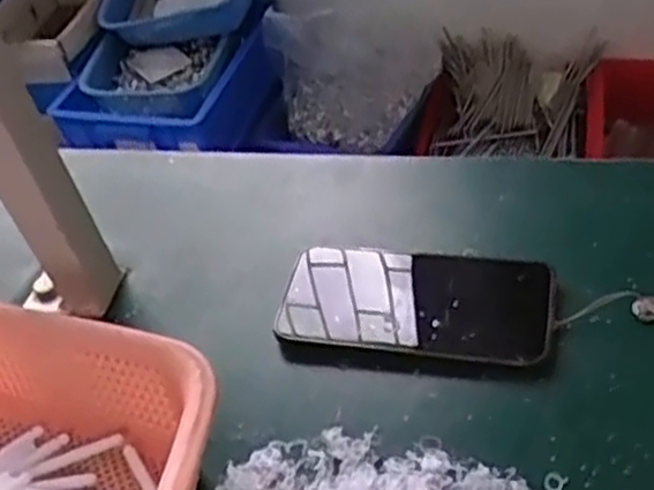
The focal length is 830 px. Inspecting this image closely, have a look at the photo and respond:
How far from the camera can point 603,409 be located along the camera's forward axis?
1.399 feet

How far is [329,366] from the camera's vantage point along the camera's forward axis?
480 millimetres

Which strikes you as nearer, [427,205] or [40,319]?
[40,319]

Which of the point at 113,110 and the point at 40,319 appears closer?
the point at 40,319

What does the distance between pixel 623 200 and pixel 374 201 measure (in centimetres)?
16.5

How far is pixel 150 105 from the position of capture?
1.367 meters

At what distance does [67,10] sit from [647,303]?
1.362m

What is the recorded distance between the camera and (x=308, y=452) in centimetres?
43.9

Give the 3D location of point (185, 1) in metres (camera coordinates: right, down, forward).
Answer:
(-0.243, -0.418, 1.443)

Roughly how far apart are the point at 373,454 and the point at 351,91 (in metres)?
1.026

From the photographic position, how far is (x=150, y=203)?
0.607m

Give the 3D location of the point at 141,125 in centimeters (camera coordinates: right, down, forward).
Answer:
(-29.9, -19.4, 135.8)

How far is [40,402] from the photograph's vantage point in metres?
0.476

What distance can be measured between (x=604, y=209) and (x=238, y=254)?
0.257 m

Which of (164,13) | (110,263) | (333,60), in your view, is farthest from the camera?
(164,13)

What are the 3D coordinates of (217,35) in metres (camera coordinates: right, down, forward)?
(-0.191, -0.368, 1.468)

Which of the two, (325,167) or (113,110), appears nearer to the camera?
(325,167)

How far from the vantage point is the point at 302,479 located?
0.426 metres

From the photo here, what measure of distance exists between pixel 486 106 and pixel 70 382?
1.017 m

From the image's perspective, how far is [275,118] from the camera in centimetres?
143.1

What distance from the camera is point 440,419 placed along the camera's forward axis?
0.441m

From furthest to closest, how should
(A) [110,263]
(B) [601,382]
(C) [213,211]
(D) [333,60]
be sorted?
(D) [333,60]
(C) [213,211]
(A) [110,263]
(B) [601,382]

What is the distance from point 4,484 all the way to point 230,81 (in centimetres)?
95.1
